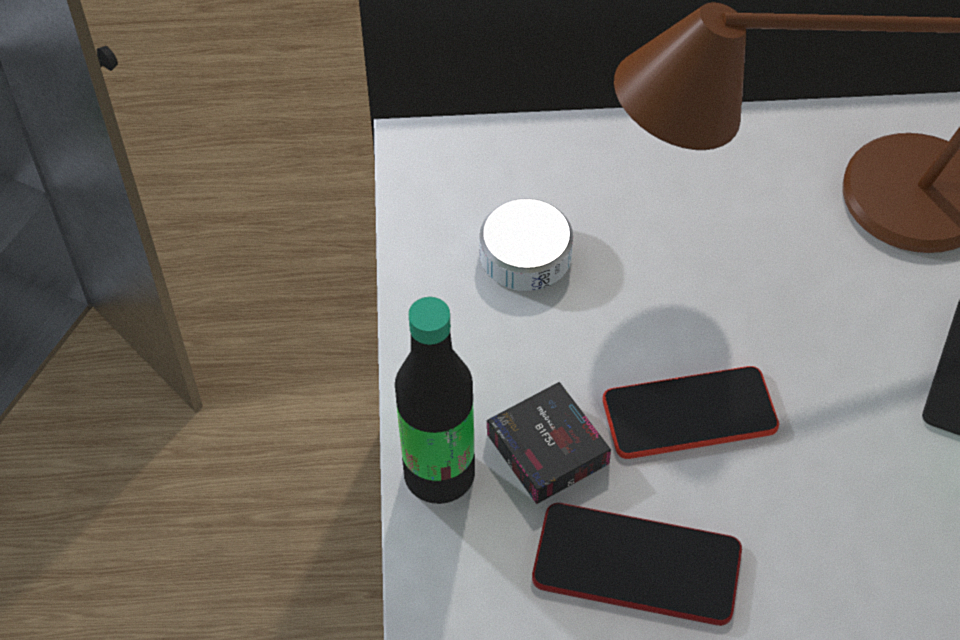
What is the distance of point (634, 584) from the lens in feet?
3.973

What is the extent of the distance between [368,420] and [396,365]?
0.811m

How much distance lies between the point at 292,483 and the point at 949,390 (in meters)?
1.029

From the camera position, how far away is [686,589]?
120.8 centimetres

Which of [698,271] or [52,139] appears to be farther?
[52,139]

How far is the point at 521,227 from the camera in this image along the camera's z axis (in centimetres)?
138.4

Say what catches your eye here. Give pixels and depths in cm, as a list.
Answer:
- can [526,244]: 137.2 cm

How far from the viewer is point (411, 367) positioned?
3.718 ft

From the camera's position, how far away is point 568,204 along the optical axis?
1443 mm

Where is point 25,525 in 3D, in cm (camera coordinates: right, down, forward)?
(-61.1, 27.6, 205.3)

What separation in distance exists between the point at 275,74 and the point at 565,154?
3.783 feet

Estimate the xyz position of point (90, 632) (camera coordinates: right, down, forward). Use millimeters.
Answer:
(-501, 402, 1964)

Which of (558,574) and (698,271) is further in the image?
(698,271)

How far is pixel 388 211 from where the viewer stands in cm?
144.1

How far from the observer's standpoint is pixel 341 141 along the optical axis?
96.01 inches

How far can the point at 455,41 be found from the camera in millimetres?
1577

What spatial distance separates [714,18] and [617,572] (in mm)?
446

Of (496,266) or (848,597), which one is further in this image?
(496,266)
